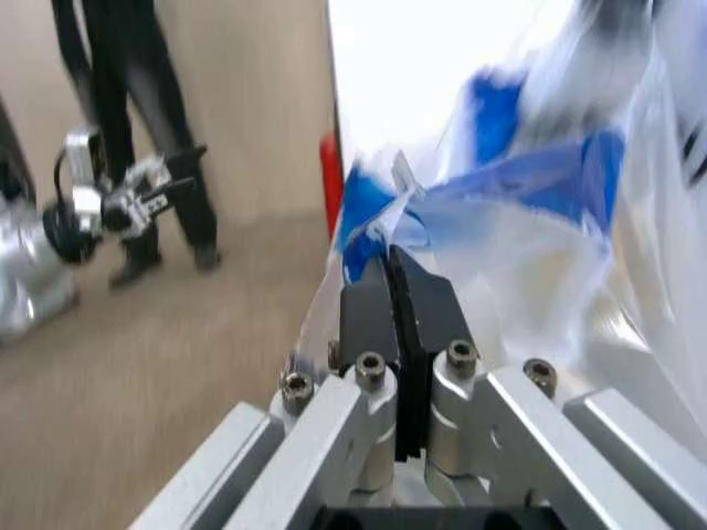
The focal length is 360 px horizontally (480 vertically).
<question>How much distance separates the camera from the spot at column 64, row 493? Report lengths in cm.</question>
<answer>Roughly 73.8 cm.</answer>
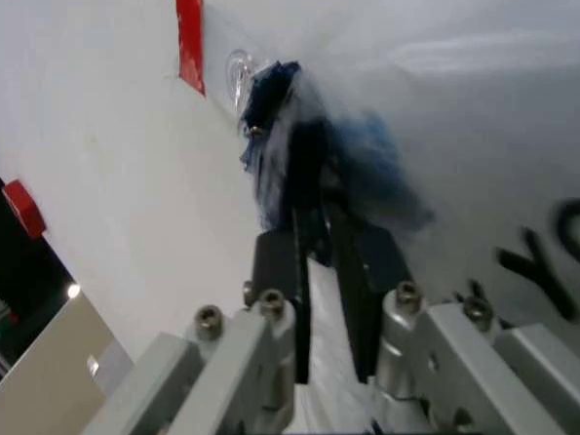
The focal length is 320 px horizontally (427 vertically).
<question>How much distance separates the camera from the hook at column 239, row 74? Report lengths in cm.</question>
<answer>Roughly 18.7 cm.</answer>
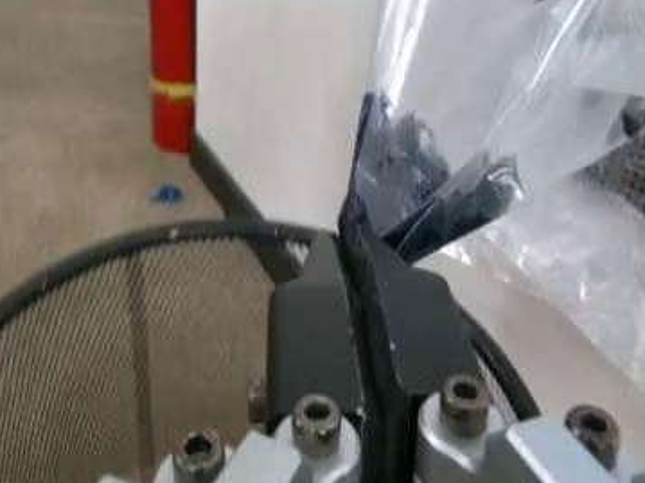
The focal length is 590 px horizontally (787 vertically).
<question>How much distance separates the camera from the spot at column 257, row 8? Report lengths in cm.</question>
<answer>Roughly 73.8 cm.</answer>
